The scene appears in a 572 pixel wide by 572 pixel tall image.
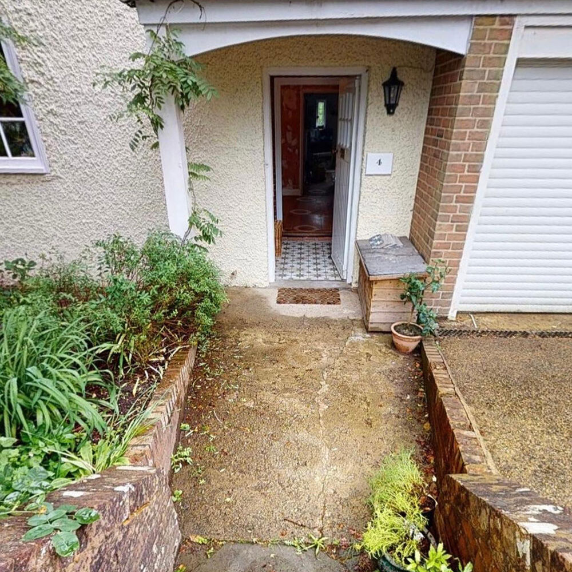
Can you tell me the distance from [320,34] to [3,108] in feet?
11.6

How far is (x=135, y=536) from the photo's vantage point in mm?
1556

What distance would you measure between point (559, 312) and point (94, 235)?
5.36 meters

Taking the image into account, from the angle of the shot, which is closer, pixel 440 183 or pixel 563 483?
pixel 563 483

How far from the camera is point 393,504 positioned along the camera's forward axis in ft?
6.34

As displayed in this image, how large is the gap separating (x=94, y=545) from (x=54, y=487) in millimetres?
316

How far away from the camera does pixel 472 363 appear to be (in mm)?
2891

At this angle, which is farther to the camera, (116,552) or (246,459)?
(246,459)

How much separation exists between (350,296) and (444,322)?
113 centimetres

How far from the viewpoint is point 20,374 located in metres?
1.87

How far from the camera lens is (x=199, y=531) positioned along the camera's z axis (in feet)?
6.51

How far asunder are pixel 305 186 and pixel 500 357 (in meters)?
7.84

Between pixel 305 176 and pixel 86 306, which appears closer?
pixel 86 306

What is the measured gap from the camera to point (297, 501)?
2092mm

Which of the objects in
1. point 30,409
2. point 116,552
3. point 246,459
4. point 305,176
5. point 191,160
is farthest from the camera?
point 305,176

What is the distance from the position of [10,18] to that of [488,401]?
211 inches

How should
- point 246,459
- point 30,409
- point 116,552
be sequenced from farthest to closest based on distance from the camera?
point 246,459, point 30,409, point 116,552

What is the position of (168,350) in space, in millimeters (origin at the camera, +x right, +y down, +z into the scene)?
(-955, 523, 2762)

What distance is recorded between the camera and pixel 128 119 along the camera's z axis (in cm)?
359

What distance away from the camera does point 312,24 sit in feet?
8.02

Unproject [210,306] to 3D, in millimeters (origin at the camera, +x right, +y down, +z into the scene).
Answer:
(-624, 167, 2799)

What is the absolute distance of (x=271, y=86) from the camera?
4070mm

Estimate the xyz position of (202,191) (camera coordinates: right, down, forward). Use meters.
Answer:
(-0.97, -1.09, 3.92)
